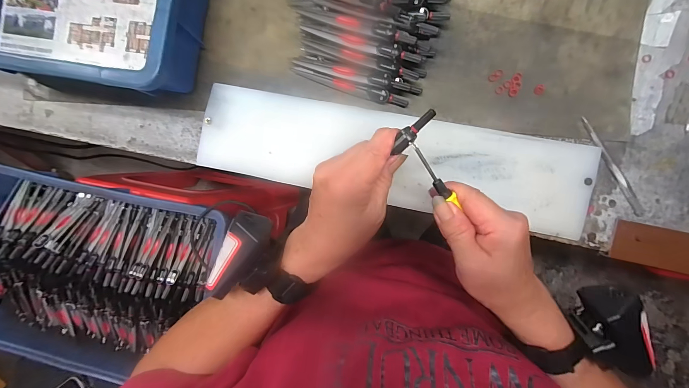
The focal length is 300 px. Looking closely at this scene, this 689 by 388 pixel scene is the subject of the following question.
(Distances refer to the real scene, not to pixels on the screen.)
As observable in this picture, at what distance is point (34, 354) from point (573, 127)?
82.1 cm

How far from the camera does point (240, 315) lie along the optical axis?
0.824 feet

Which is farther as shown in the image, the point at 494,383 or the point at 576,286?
the point at 576,286

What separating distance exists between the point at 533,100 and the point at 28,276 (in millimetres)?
741

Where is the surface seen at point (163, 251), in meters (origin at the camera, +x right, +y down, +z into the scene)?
(-0.276, 0.088, 0.458)

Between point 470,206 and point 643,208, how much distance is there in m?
0.211

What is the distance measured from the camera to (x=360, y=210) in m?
0.218

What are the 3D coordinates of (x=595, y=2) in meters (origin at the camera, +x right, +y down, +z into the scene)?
(0.252, -0.192, 0.301)

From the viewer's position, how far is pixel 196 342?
9.87 inches

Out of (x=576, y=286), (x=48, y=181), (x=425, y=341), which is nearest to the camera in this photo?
(x=425, y=341)

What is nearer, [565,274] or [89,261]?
[89,261]

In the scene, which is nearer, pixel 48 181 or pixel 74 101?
pixel 74 101

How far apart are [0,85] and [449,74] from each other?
533 mm

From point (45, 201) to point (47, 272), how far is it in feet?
0.419

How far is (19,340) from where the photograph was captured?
0.493 metres

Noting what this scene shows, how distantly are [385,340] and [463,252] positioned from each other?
0.092m

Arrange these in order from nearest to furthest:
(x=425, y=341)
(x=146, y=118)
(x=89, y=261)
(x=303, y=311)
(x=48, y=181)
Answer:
(x=425, y=341)
(x=303, y=311)
(x=146, y=118)
(x=89, y=261)
(x=48, y=181)

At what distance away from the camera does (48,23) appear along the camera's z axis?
355 millimetres

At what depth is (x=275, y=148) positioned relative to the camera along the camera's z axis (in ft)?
1.074

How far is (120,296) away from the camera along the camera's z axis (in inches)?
17.30

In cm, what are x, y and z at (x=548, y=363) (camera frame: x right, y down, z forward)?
(16.0, 13.3, 23.5)

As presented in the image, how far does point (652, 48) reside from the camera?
0.972 ft

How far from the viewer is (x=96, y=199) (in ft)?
1.642
